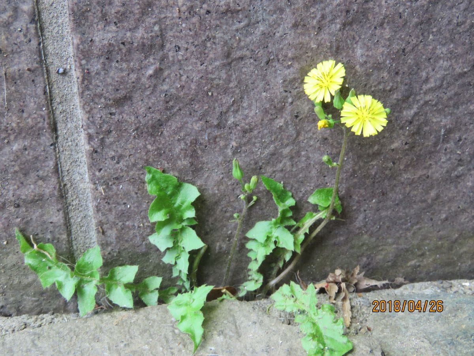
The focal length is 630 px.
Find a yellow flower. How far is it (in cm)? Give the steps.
Position in the image: (364, 115)
Edges: (342, 108), (386, 123)
Size in pixels = sqrt((386 - 342)**2 + (123 - 108)**2) = 46 px
Physical size ~ 1.2 cm
Distance from the camera = focal length * physical size / size in pixels = 630 * 1.2 / 46 = 16.4 cm
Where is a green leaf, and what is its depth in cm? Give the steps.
Position in the image: (173, 220)
Edges: (164, 173), (185, 288)
Size in pixels = sqrt((185 - 164)**2 + (288 - 173)**2) = 117 px
Physical size ~ 3.1 cm
Distance from the camera = focal length * physical size / size in pixels = 630 * 3.1 / 117 = 16.7 cm
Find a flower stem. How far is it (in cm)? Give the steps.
Position in the image: (324, 221)
Edges: (267, 290), (348, 130)
Size in pixels = sqrt((348 - 267)**2 + (290 - 130)**2) = 179 px
Physical size ~ 4.9 cm
Distance from the camera = focal length * physical size / size in pixels = 630 * 4.9 / 179 = 17.2 cm
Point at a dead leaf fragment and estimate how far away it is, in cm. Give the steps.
Position in the image: (346, 306)
Edges: (343, 283), (348, 327)
Size in pixels = sqrt((348 - 343)**2 + (327 - 283)**2) = 44 px
Physical size ~ 1.2 cm
Distance from the camera = focal length * physical size / size in pixels = 630 * 1.2 / 44 = 17.2 cm
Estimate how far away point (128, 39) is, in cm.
15.5
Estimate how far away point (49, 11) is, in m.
0.153
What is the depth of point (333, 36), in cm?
16.0
